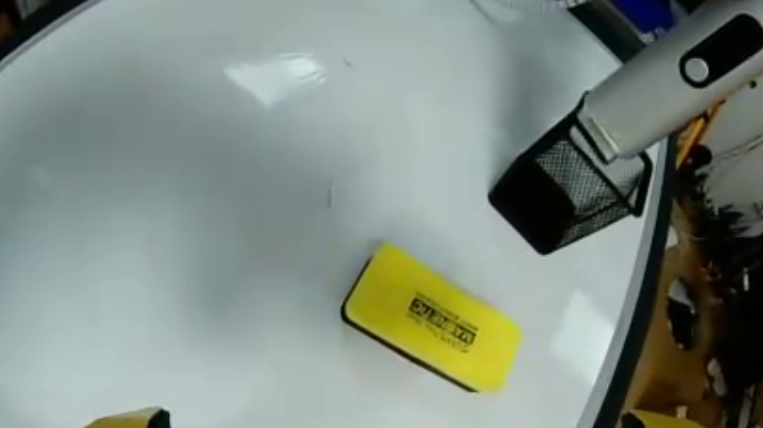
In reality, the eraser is 5 cm wide.
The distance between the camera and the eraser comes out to 22 cm.
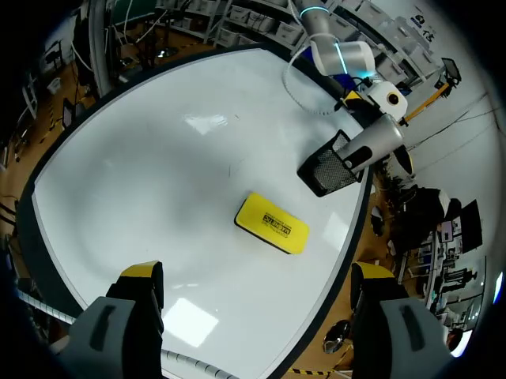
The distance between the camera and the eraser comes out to 22 cm.
